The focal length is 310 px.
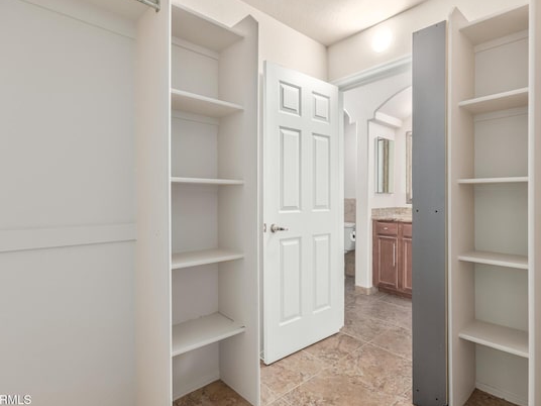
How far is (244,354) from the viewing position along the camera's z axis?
1.85m

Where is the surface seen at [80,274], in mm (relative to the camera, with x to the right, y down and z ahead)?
(-914, 343, 1549)

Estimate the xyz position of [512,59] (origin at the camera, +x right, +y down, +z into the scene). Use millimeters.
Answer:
(1369, -813, 1724)

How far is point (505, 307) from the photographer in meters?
1.78

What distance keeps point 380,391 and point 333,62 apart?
102 inches

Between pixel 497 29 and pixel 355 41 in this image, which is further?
pixel 355 41

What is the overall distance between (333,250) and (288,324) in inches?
29.0

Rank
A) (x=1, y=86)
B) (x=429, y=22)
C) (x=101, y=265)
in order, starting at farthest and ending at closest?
1. (x=429, y=22)
2. (x=101, y=265)
3. (x=1, y=86)

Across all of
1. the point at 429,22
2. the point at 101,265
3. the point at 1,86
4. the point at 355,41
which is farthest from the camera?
the point at 355,41

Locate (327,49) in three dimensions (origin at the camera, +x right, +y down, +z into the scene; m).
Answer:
(0.53, -1.40, 2.86)

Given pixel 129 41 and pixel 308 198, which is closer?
pixel 129 41

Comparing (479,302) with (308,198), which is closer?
(479,302)

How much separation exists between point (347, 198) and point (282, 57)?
3036mm

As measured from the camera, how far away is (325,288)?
266 centimetres

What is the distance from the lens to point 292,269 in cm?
240

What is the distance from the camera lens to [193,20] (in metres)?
1.66

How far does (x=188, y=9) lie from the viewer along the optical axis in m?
1.59

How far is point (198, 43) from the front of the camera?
6.23 ft

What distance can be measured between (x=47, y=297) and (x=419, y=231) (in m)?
1.89

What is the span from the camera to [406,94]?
3813 mm

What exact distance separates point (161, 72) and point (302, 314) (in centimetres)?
194

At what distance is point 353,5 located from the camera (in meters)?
2.21

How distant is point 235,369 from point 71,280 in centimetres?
106
